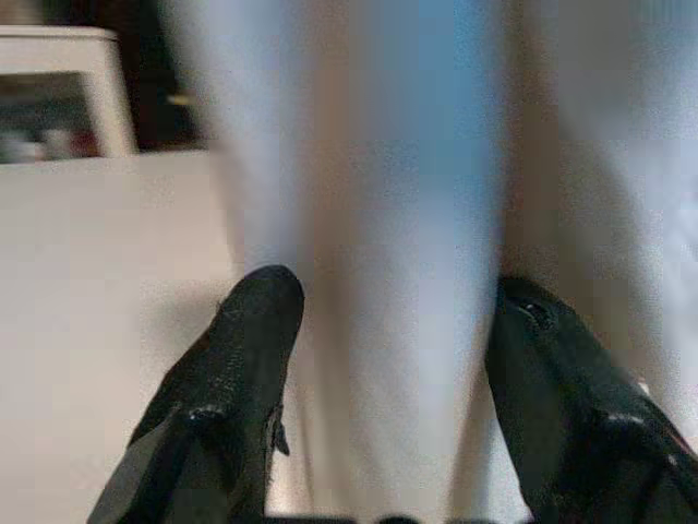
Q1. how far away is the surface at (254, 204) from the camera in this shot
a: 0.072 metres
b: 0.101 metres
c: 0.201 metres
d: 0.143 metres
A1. b

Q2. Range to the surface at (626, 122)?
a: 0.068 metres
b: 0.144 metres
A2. a

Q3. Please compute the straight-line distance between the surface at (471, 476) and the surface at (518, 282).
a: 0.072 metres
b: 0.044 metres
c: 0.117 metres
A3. b

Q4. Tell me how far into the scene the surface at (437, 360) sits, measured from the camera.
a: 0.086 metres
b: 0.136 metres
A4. a

